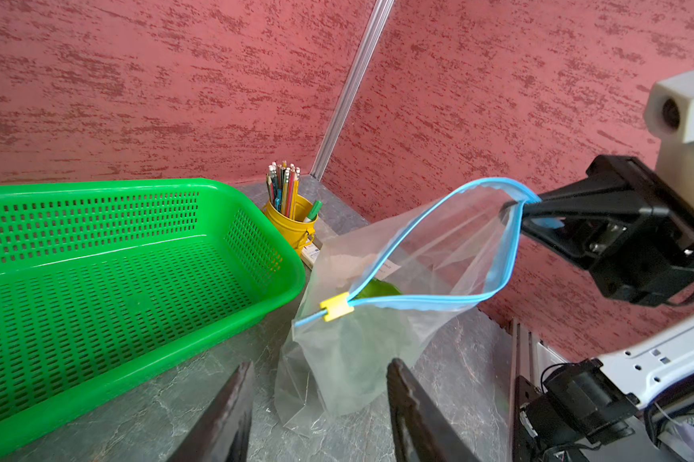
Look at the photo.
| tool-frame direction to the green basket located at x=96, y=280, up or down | down |
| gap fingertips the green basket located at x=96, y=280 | 396 millimetres |
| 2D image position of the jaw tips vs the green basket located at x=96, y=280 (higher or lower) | lower |
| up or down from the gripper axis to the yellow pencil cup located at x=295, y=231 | down |
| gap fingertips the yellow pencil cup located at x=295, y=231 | 373 millimetres |
